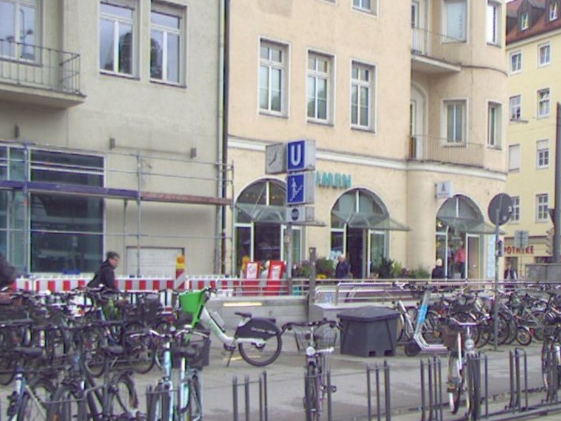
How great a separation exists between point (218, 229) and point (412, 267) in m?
8.48

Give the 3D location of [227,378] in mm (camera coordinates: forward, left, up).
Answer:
(10797, 710, -2138)

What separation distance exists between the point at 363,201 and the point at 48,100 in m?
12.0

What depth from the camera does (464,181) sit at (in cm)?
3081

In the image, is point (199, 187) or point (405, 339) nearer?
point (405, 339)

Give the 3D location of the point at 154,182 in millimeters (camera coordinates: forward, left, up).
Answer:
(22915, 3479, 714)

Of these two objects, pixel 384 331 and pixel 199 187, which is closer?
pixel 384 331

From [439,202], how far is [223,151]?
926cm

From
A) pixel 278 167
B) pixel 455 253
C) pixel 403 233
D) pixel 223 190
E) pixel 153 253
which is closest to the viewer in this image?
pixel 278 167

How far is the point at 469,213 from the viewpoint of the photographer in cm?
3126

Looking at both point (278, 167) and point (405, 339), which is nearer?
point (405, 339)

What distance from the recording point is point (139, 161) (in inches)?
891

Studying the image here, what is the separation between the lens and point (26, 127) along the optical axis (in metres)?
20.6

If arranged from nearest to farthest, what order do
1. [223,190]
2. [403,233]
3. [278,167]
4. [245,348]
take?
[245,348]
[278,167]
[223,190]
[403,233]

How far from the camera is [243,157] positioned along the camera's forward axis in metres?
25.0

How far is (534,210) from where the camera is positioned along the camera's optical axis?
58802 millimetres

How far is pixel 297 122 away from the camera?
1039 inches

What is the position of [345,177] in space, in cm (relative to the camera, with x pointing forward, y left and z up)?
(2750, -214, 101)

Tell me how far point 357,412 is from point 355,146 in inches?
783

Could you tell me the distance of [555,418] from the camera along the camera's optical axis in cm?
785

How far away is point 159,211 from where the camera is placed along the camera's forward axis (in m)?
23.0

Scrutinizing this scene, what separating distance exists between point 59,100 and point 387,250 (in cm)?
1312

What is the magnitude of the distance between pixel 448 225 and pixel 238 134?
963 cm
